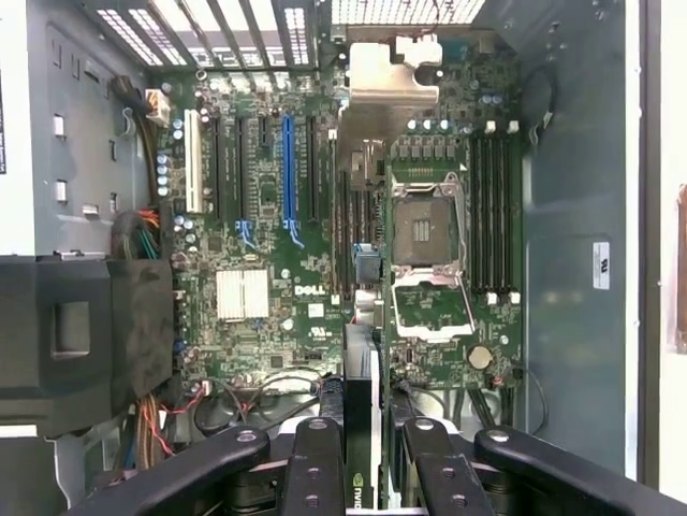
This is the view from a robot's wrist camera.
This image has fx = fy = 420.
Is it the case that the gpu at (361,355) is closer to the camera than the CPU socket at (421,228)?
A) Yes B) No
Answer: A
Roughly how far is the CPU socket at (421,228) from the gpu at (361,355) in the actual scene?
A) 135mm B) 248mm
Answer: B
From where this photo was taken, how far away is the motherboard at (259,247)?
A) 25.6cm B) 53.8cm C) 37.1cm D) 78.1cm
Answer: C
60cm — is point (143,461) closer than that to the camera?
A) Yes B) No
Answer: A
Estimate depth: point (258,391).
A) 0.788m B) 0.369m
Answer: B
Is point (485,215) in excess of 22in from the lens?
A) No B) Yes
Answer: A
